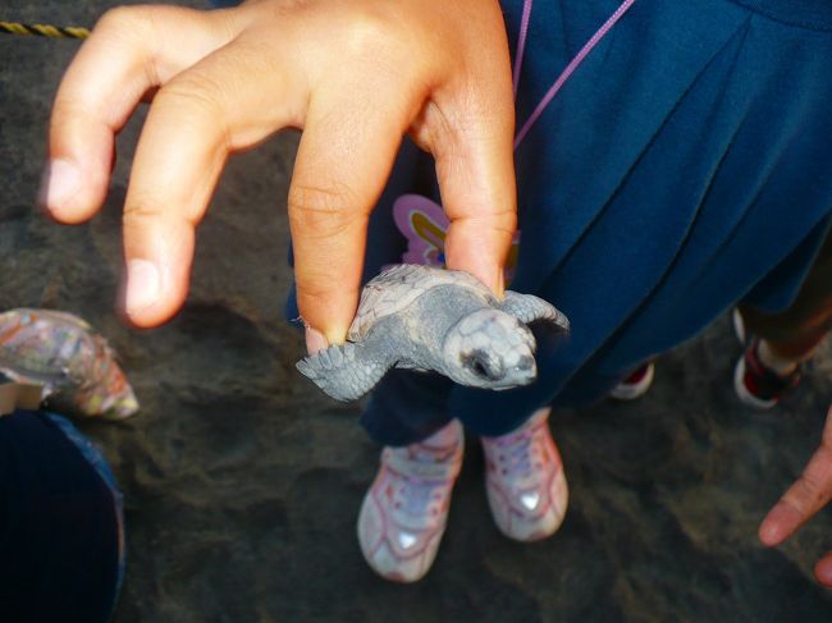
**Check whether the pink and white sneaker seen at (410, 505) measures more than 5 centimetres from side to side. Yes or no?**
yes

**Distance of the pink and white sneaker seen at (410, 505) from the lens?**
I'd say 93.0 centimetres.

